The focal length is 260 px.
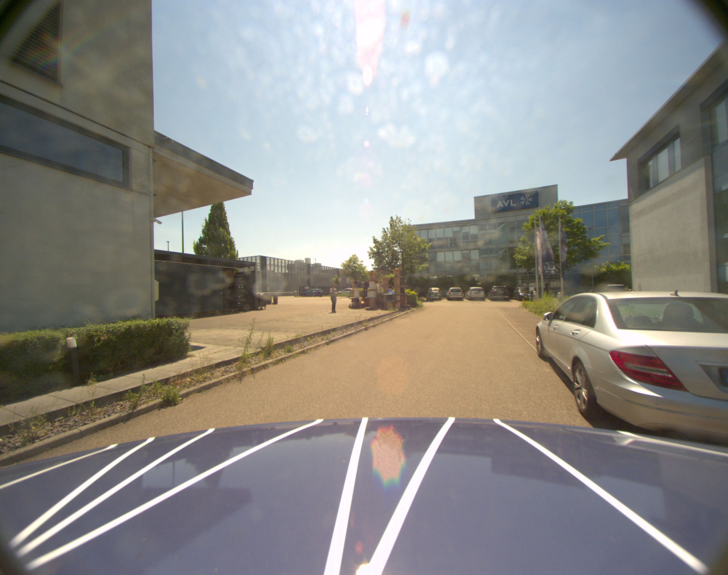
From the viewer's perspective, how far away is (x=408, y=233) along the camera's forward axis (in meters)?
32.7

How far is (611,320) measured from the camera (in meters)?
2.89

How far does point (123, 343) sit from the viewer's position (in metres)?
4.39

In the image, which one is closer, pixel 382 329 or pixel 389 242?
pixel 382 329

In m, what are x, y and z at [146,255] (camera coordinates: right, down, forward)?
(-4.93, -0.79, 5.75)

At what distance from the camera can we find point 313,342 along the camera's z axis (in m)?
7.63

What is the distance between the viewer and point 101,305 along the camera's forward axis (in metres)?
5.07

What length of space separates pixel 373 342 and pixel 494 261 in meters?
35.9

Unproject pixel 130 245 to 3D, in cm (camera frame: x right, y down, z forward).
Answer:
(-507, -96, 552)

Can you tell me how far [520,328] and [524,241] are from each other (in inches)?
894

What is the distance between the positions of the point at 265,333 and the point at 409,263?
27.5 meters

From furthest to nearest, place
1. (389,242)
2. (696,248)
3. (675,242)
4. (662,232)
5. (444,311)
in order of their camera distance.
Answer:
(389,242) → (444,311) → (662,232) → (675,242) → (696,248)

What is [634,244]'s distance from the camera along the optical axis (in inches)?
558

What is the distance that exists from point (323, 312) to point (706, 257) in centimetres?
1738

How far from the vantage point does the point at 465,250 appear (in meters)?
37.5

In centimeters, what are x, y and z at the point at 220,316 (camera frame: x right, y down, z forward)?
(-924, 164, 1623)

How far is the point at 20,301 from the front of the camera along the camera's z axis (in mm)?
4161

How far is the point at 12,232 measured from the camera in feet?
13.4

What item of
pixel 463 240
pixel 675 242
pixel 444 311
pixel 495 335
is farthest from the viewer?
pixel 463 240

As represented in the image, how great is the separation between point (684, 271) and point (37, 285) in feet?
65.2

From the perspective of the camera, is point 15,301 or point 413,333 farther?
point 413,333

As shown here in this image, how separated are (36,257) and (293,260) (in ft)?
206

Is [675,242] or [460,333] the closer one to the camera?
[460,333]
